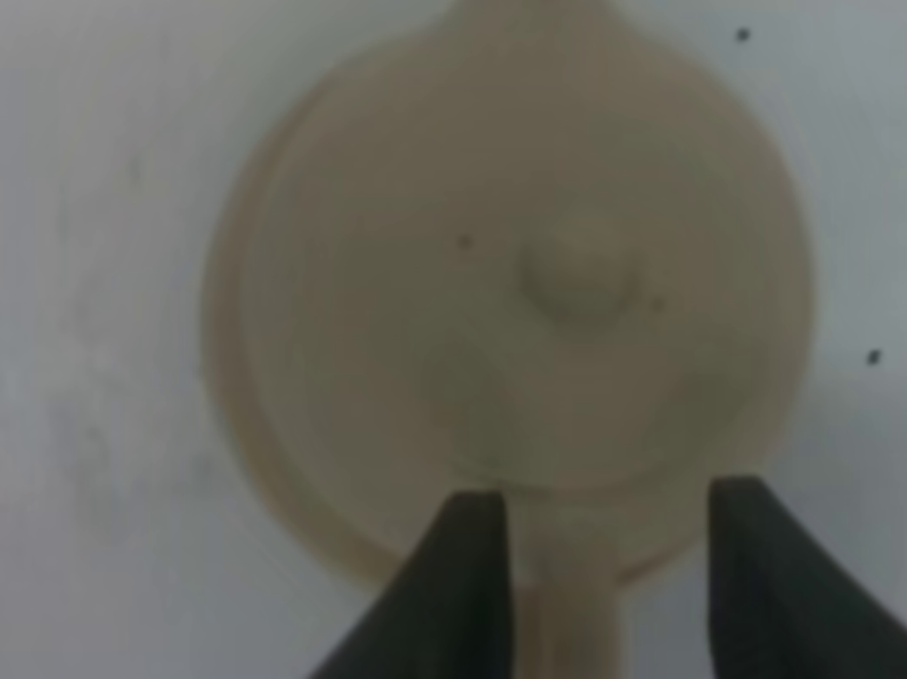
The straight-line distance between the gripper tips and the teapot seen at (520, 282) is nine centimetres.
